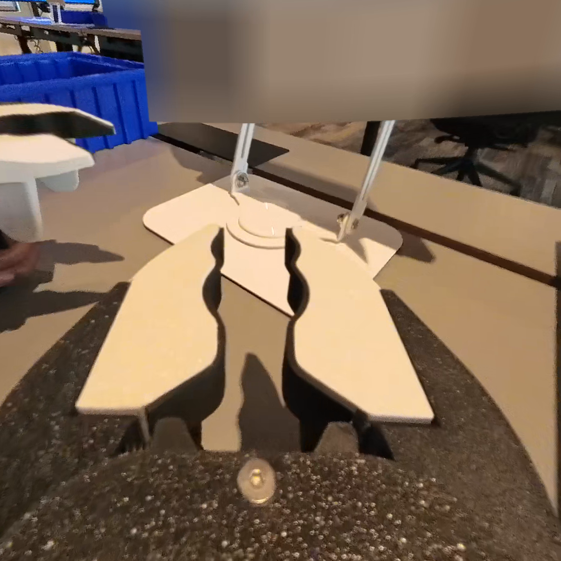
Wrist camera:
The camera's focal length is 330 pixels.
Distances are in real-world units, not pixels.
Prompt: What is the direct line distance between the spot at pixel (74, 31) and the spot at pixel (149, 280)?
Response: 134.1 in

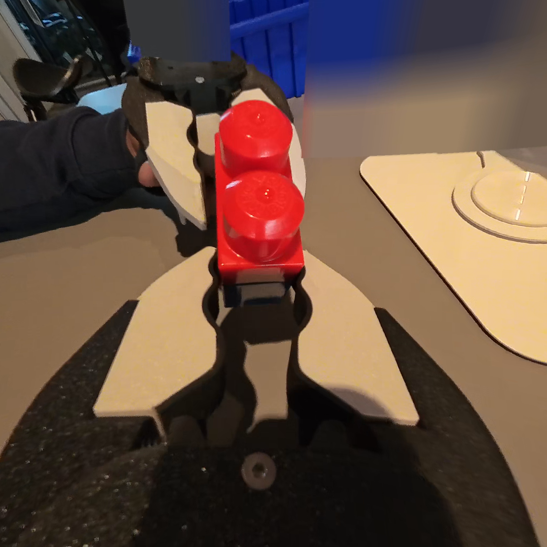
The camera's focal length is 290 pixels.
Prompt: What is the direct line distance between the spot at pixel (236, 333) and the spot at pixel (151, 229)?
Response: 6.1 in

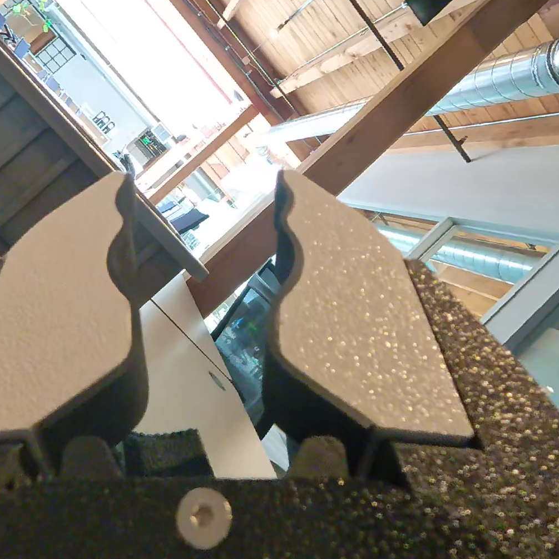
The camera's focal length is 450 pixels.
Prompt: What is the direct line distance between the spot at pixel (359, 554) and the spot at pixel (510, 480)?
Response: 1.0 in

